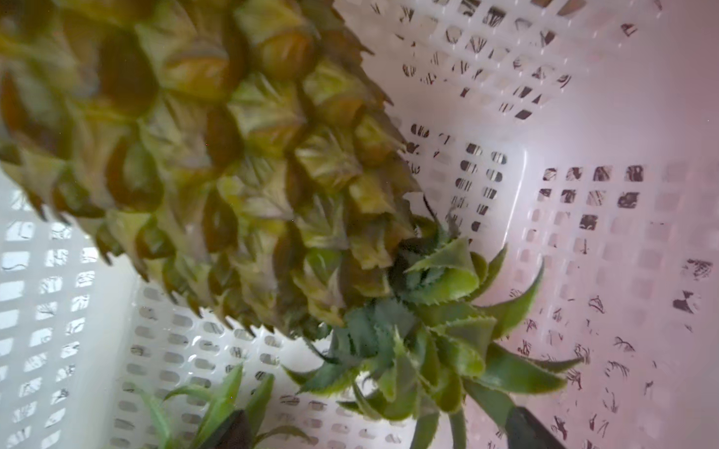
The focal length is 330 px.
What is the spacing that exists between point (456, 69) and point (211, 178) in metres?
0.13

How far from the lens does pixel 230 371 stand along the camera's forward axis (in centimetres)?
18.1

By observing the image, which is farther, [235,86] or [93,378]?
[93,378]

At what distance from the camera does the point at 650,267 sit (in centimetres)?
12.2

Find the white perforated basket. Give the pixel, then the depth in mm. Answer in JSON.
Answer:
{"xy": [629, 105], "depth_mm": 126}

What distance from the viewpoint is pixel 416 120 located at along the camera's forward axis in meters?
0.18

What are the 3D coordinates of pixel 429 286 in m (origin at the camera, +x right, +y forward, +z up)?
(0.023, 0.108, -0.019)

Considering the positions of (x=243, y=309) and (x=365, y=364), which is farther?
(x=365, y=364)

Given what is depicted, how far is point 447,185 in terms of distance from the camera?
0.604 feet

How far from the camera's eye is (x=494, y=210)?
0.614 ft

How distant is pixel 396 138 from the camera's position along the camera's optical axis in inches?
3.59

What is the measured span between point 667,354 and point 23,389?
25.3cm

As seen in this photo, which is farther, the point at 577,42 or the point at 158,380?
the point at 158,380

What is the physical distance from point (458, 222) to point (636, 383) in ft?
0.34

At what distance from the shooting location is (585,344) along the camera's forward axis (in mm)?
134

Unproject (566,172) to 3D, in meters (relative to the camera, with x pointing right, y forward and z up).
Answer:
(0.106, 0.165, 0.025)

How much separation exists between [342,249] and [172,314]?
136mm

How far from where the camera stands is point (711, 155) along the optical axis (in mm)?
111
